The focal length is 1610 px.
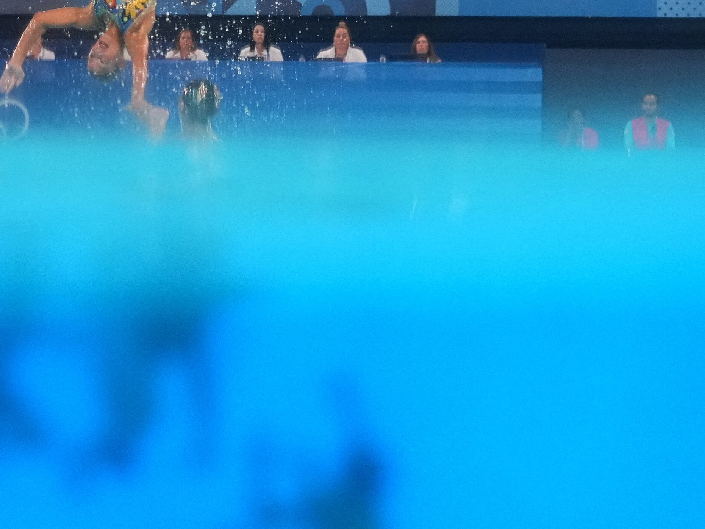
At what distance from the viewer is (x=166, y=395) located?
16.1 ft

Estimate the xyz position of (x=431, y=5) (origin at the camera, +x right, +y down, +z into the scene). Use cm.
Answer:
(89, -299, 1891)

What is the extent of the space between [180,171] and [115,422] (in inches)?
236

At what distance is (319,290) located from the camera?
21.1ft

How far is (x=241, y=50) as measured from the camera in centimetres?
1912

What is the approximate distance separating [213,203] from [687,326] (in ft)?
11.6

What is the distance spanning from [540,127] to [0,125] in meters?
4.90

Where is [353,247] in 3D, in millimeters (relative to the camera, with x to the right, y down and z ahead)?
(-1, -79, 7477)

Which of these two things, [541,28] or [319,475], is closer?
[319,475]

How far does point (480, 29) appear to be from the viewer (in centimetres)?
1970

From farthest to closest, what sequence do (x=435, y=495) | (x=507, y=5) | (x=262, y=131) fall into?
(x=507, y=5) → (x=262, y=131) → (x=435, y=495)

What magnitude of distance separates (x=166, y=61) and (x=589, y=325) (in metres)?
10.1

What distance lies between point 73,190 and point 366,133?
488 cm

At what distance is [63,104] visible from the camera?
14.7m

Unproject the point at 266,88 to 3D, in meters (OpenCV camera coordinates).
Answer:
(-0.83, -1.68, 15.43)

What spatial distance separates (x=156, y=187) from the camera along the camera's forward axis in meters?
9.57

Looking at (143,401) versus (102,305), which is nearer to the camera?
(143,401)

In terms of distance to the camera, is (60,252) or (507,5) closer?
(60,252)

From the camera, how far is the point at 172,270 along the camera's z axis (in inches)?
265

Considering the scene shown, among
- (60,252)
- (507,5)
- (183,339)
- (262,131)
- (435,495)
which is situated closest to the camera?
(435,495)

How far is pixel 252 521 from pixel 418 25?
53.2 feet

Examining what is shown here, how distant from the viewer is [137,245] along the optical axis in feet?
24.0

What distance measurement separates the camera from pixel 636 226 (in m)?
8.52
